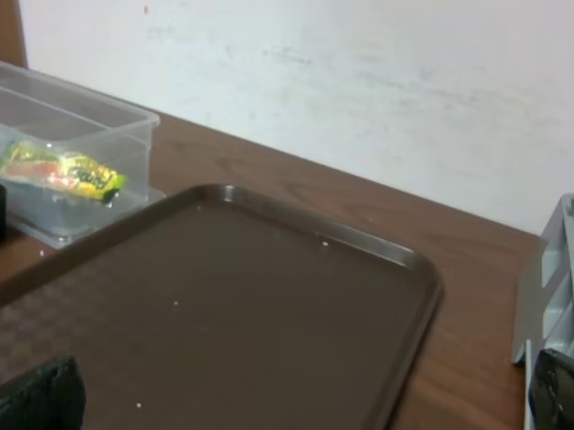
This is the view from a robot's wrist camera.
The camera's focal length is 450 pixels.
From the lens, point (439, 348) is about 358 mm away.
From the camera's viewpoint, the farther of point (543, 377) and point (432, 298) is point (432, 298).
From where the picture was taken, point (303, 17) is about 618 mm away.
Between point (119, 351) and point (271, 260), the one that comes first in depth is point (119, 351).
